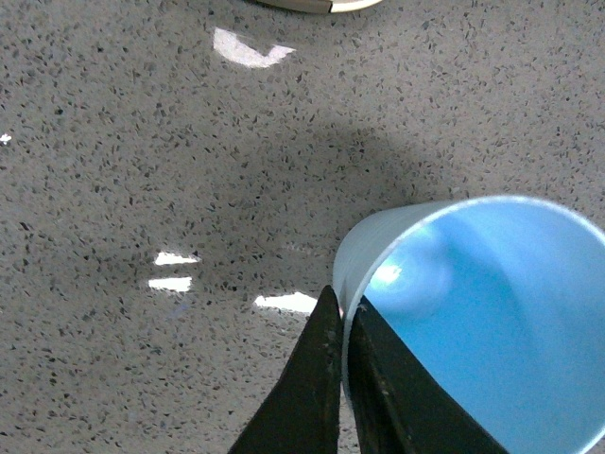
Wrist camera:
**Question:** Give the depth of the cup seen at (473, 313) relative to the camera. Answer in centimeters.
**Answer:** about 15.2 cm

**Question:** If you measured straight from point (587, 375) to point (491, 163) with a ruler, what would you get, in centimeters?
**Answer:** about 10.8 cm

**Question:** How far off is point (136, 250) from whoever took this picture, in centimeters?
**Answer:** about 15.3 cm

